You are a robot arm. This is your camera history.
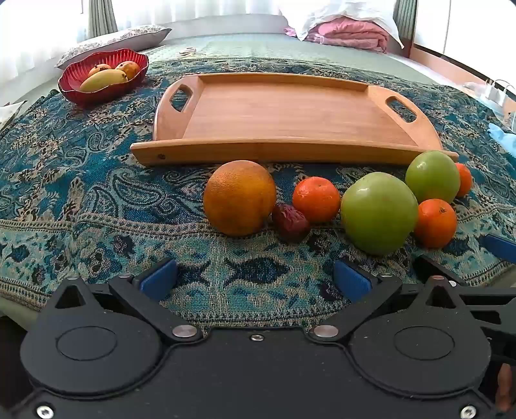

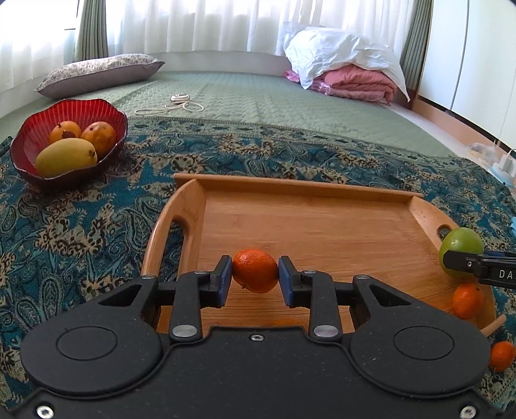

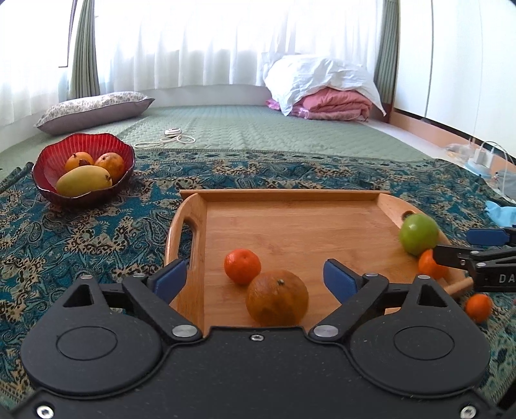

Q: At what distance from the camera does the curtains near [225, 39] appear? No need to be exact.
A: About 132cm.
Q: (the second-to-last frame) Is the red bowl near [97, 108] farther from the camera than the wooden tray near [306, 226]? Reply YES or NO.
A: YES.
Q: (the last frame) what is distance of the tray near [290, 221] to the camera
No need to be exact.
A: About 34cm.
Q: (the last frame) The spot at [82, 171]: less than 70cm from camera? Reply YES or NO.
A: YES.
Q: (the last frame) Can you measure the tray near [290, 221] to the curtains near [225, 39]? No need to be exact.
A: About 151cm.
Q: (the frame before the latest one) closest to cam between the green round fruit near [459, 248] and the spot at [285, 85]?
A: The green round fruit near [459, 248].
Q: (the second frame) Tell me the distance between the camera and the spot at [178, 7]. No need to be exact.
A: About 106cm.
